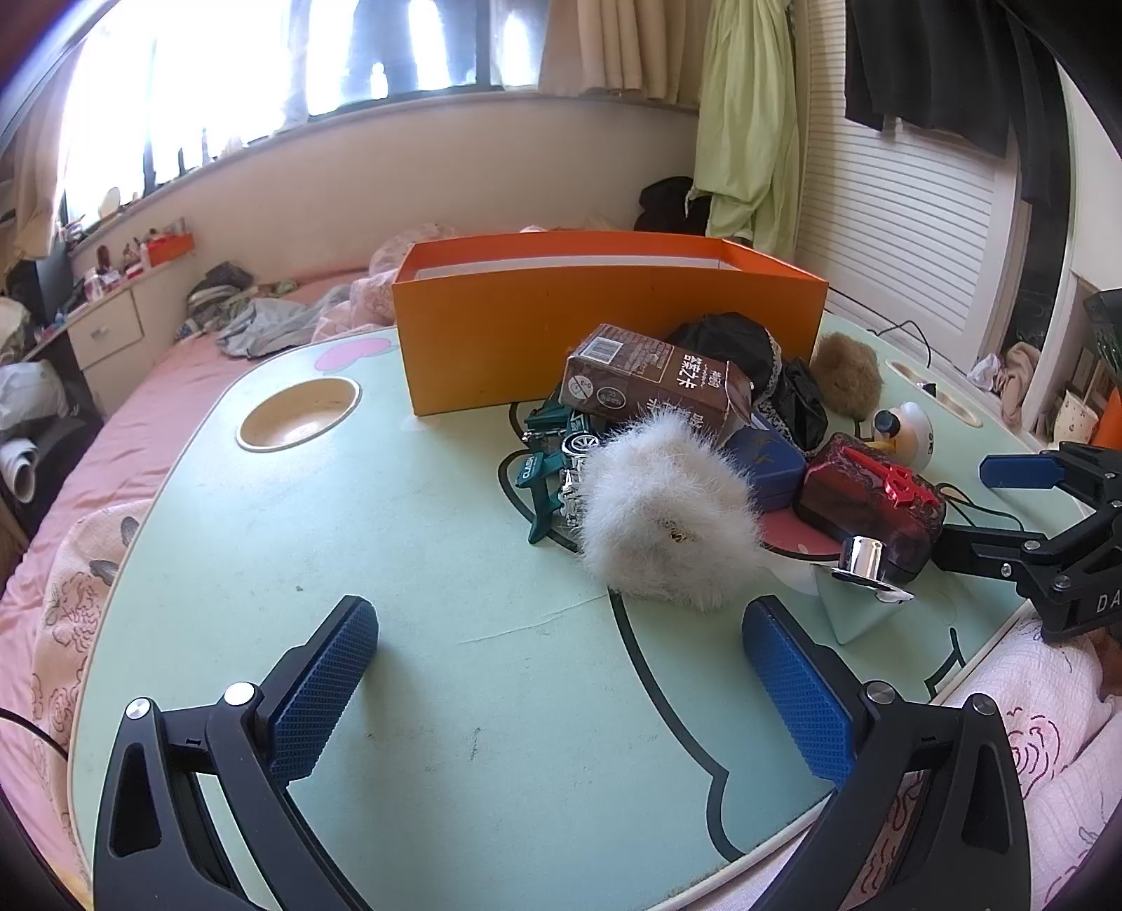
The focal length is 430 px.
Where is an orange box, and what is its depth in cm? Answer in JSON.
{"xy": [492, 311], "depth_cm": 17.7}
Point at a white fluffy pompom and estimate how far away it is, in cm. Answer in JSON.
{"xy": [667, 526], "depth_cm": 10.4}
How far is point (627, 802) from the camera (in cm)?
7.8
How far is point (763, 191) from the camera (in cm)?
75.7
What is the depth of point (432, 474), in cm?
16.9
